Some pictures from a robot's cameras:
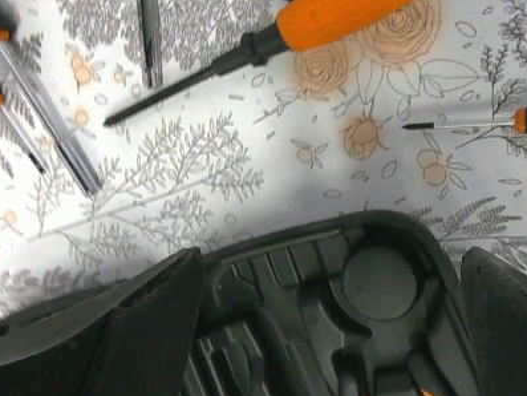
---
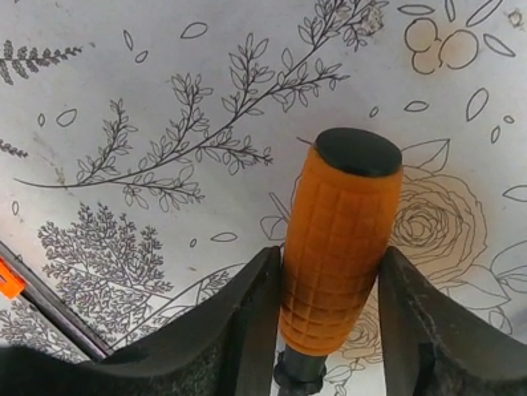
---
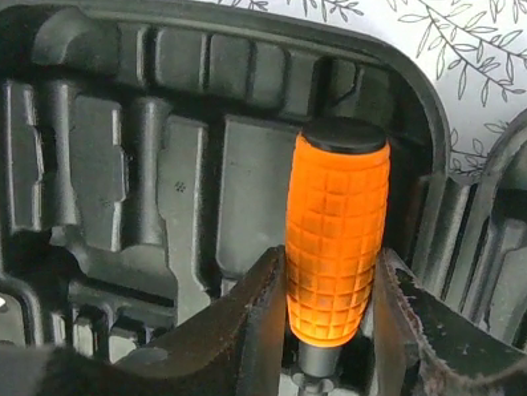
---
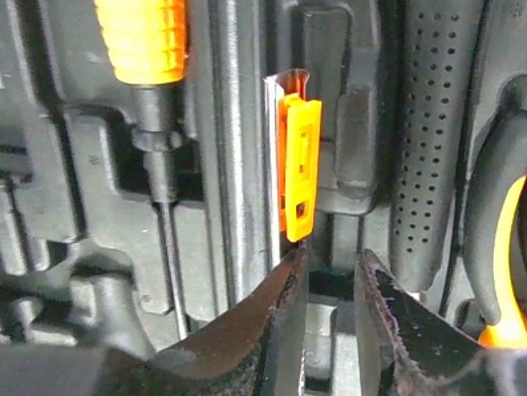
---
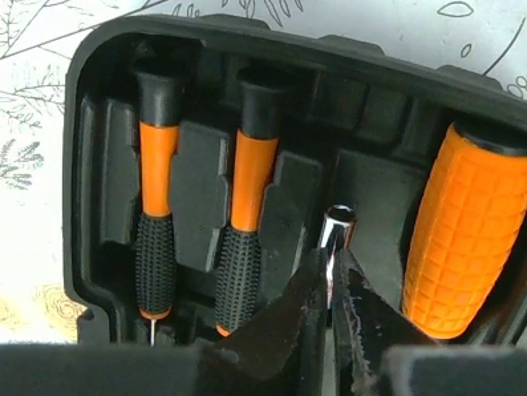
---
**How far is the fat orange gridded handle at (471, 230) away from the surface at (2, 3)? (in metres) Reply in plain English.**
Between the fat orange gridded handle at (471, 230) and the surface at (2, 3), the distance is 0.165 meters.

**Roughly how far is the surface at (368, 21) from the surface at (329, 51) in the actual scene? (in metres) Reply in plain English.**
The straight-line distance between the surface at (368, 21) and the surface at (329, 51) is 0.032 meters.

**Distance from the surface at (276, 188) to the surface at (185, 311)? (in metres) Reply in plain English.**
The real-world distance between the surface at (185, 311) and the surface at (276, 188) is approximately 0.075 meters.

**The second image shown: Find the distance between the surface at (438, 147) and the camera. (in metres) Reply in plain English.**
Measured from the camera, the surface at (438, 147) is 0.132 meters away.

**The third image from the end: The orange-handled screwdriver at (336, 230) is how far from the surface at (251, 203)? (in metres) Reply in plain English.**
The distance from the surface at (251, 203) to the orange-handled screwdriver at (336, 230) is 0.046 meters.

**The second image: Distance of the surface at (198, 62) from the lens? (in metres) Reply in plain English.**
The surface at (198, 62) appears at a camera distance of 0.143 meters.

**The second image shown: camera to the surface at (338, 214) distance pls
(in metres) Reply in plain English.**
The distance between the lens and the surface at (338, 214) is 0.123 meters.

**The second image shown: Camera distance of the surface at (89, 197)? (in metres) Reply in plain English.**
Relative to the camera, the surface at (89, 197) sits at a depth of 0.175 meters.

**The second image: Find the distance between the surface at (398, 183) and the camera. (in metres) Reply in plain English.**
In camera coordinates, the surface at (398, 183) has a depth of 0.124 meters.

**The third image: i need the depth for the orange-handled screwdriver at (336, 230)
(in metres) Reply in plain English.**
The depth of the orange-handled screwdriver at (336, 230) is 0.126 meters.

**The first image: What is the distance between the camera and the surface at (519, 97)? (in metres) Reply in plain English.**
The distance from the camera to the surface at (519, 97) is 0.210 meters.

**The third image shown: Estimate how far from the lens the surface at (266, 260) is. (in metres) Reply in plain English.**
Looking through the camera, the surface at (266, 260) is about 0.132 meters away.

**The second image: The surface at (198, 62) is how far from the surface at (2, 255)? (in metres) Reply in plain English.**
Measured in 3D, the distance from the surface at (2, 255) to the surface at (198, 62) is 0.107 meters.

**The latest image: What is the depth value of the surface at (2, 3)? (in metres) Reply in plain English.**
The surface at (2, 3) sits 0.181 meters from the camera.

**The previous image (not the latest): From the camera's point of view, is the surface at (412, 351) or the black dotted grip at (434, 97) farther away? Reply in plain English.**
Between the black dotted grip at (434, 97) and the surface at (412, 351), the more distant from the lens is the black dotted grip at (434, 97).

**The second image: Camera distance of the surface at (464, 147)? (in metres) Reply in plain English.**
The camera sees the surface at (464, 147) at a depth of 0.130 meters.

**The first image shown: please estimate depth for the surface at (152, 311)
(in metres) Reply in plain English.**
The range from the camera to the surface at (152, 311) is 0.112 meters.

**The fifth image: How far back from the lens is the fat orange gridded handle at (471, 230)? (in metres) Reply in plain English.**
The fat orange gridded handle at (471, 230) is at a depth of 0.122 meters.

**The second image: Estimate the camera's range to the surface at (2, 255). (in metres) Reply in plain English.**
The z-distance from the camera to the surface at (2, 255) is 0.195 meters.

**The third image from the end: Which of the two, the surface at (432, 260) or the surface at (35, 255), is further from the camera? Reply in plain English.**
Between the surface at (35, 255) and the surface at (432, 260), the one that lies farther from the camera is the surface at (35, 255).

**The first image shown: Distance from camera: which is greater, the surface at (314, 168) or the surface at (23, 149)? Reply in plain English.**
Of the surface at (314, 168) and the surface at (23, 149), the one farther from the camera is the surface at (23, 149).

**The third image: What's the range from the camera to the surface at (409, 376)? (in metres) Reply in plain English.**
The surface at (409, 376) is at a depth of 0.067 meters.

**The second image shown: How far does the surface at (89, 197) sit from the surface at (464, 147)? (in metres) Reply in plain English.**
The direct distance between the surface at (464, 147) and the surface at (89, 197) works out to 0.117 meters.

